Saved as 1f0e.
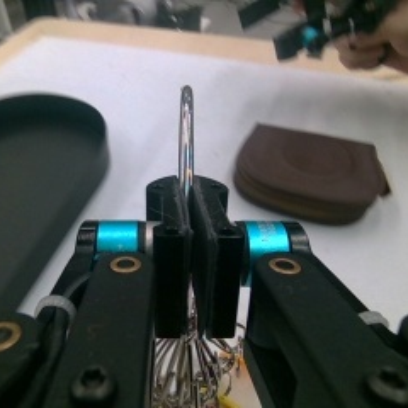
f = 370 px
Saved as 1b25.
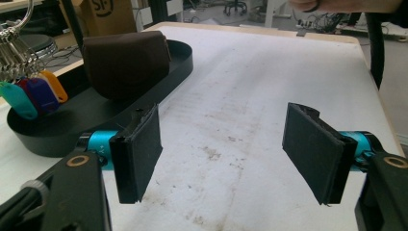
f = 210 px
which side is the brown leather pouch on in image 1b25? Left.
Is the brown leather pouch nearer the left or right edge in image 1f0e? Right.
